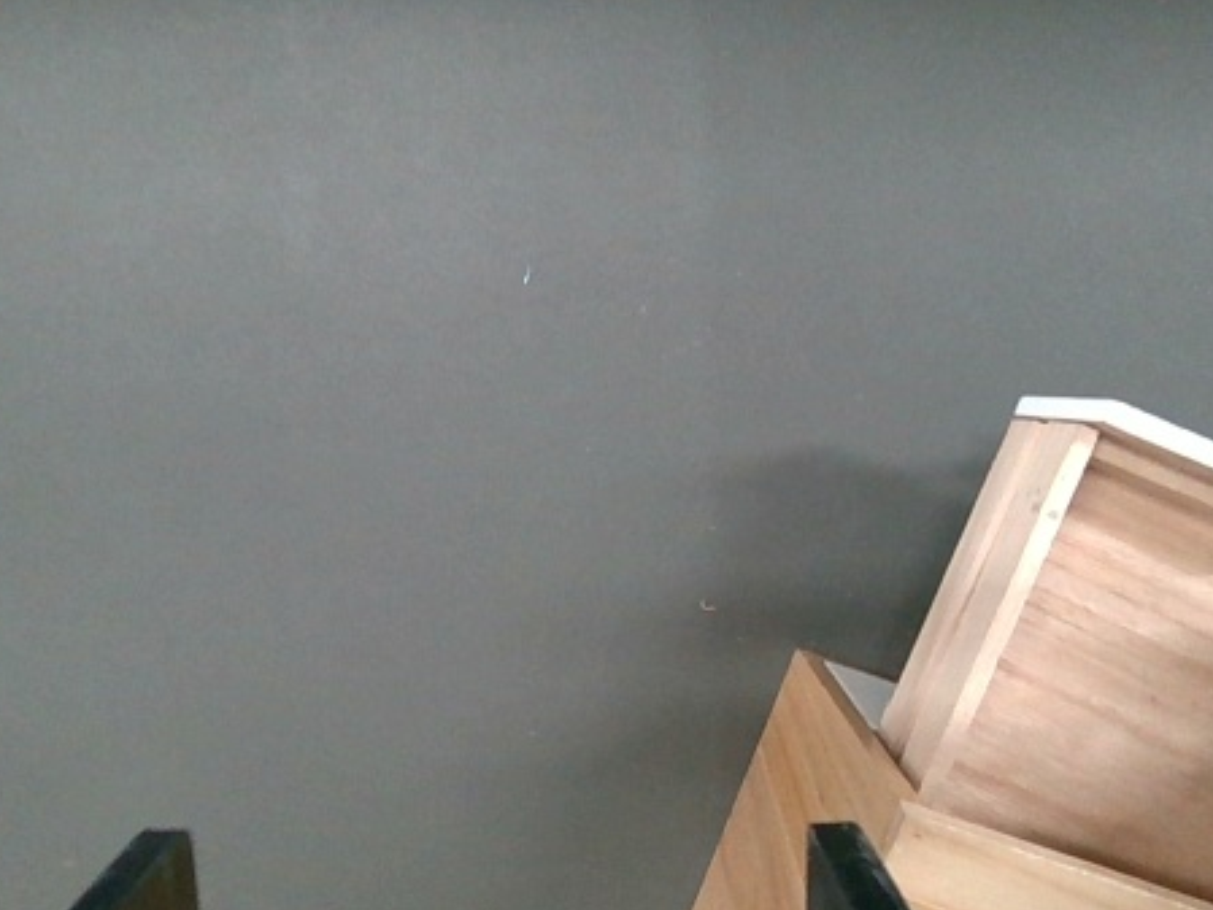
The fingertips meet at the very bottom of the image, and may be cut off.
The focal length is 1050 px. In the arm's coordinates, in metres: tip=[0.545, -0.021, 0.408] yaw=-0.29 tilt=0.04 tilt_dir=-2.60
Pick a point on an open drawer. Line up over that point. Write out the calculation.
Open drawer: pixel (1160, 681)
Spot straight below the gripper: (577, 523)
Error right in the picture ≈ 0.260 m
Error up in the picture ≈ -0.058 m
Picture right, in the arm's axes = (cos(yaw), sin(yaw)) = (cos(-0.29), sin(-0.29)) = (0.958, -0.286)
Picture up, in the arm's axes = (-sin(yaw), cos(yaw)) = (0.286, 0.958)
Move = error right × picture right + error up × picture up = 0.260 × (0.958, -0.286) + (-0.058) × (0.286, 0.958) = (0.232, -0.130) m
Target = tip + move = (0.545, -0.021) + (0.232, -0.130) = (0.777, -0.151) m
Distance to move = √(0.232² + (-0.130)²) = 0.266 m
Lined up before moving (within 0.02 m)? 0.266 ≥ 0.02, so no
